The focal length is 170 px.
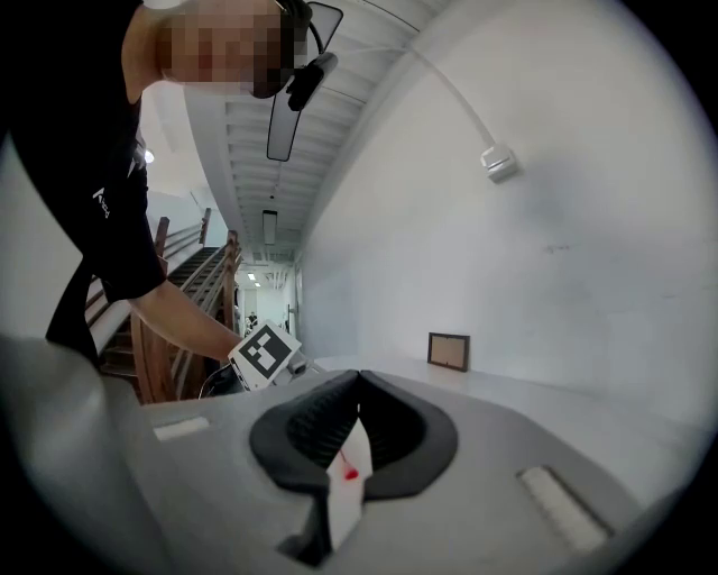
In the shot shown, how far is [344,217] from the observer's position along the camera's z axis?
1.378 m

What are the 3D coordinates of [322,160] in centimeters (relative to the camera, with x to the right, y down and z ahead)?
(-43.7, -149.2, 172.7)

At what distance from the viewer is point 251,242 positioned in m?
3.576

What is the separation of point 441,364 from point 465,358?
10.0 cm

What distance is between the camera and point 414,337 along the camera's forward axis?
68.2 centimetres

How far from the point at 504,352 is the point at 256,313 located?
180.30 inches

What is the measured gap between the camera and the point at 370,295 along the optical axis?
100.7cm

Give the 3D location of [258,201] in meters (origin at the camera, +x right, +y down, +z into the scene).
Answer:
(-1.620, -1.344, 2.329)

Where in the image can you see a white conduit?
(459,93)

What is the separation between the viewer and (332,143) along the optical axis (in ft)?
4.916

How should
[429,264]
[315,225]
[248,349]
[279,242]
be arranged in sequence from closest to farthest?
1. [248,349]
2. [429,264]
3. [315,225]
4. [279,242]

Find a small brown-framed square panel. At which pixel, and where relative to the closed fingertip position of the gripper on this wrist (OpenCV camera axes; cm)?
[449,352], offset (31.3, 17.5, 40.6)

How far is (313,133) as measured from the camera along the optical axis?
1.342 m

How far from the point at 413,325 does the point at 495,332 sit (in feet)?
1.111

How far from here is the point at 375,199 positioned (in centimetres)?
96.5

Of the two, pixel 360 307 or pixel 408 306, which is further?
pixel 360 307

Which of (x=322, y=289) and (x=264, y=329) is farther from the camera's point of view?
(x=322, y=289)

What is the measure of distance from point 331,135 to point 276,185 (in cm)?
111.5

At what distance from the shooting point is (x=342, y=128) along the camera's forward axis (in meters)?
1.325
